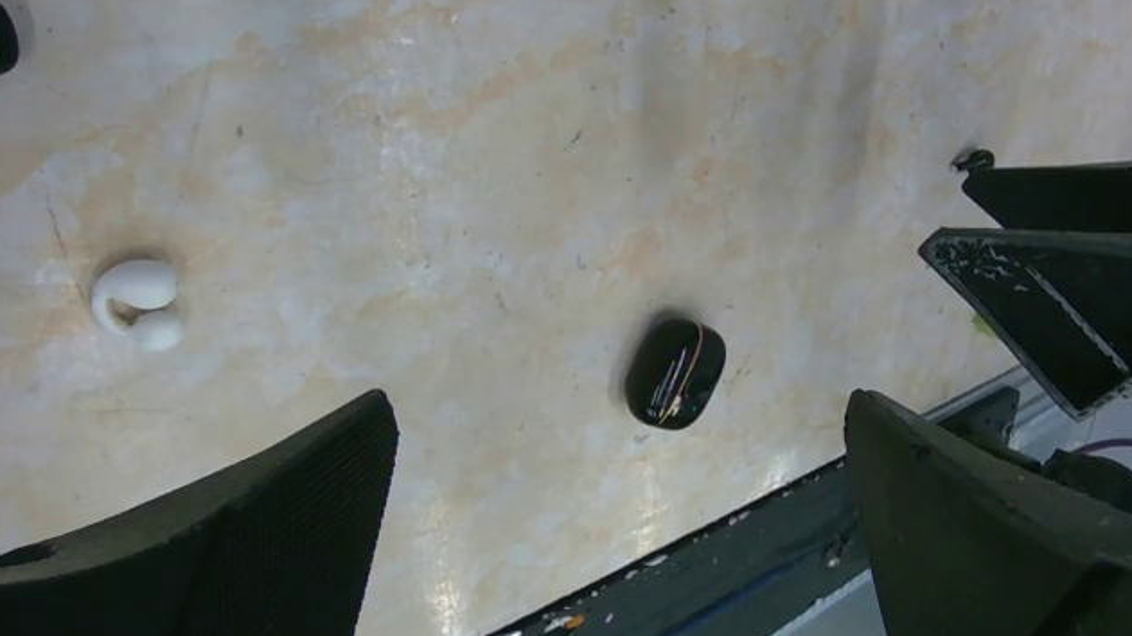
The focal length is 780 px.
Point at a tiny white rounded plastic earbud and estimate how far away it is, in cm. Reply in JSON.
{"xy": [139, 284], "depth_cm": 21.7}
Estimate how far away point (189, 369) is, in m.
0.244
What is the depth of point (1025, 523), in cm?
8.8
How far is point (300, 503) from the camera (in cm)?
10.3
